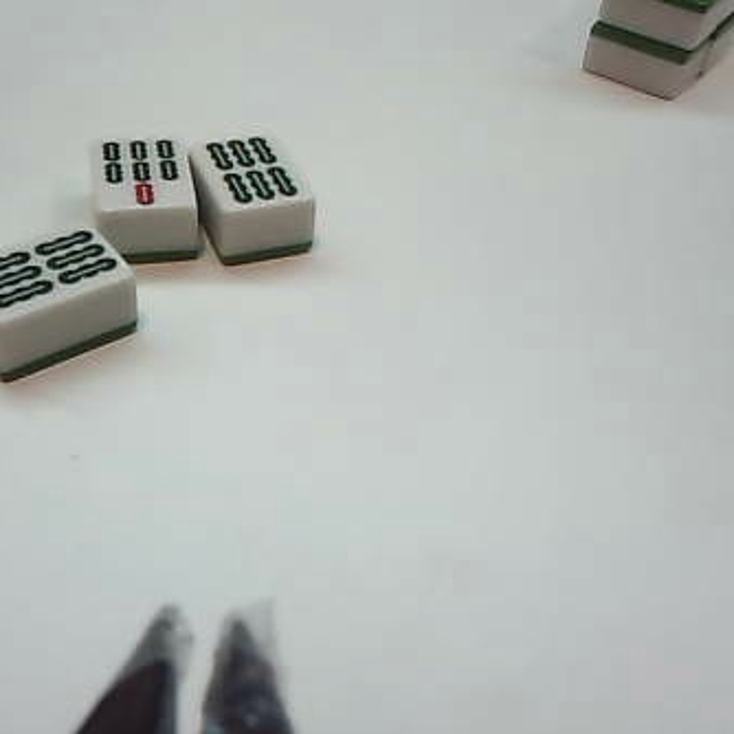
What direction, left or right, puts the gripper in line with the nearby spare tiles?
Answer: Left
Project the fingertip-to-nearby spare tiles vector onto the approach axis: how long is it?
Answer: 8.6 inches
